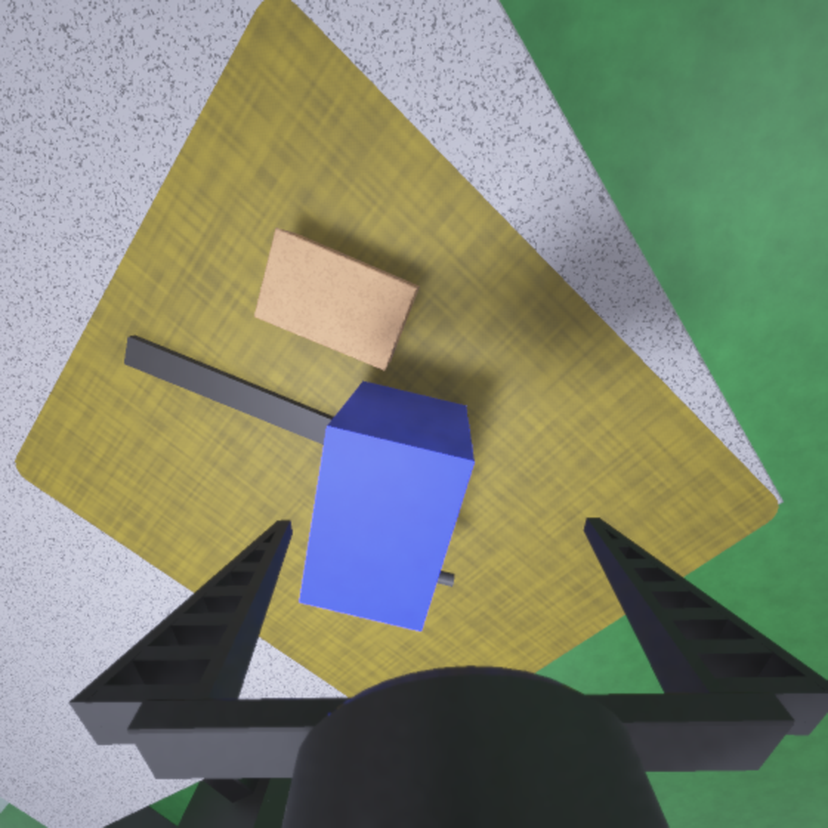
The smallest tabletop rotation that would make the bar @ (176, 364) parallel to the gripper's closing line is 23 deg.
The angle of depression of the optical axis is 70 deg.
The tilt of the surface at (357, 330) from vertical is 90 deg.
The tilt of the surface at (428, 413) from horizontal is 90 deg.
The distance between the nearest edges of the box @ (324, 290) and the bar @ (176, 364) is 6 cm.
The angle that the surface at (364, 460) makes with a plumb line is 90 deg.
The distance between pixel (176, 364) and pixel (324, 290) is 14 cm.
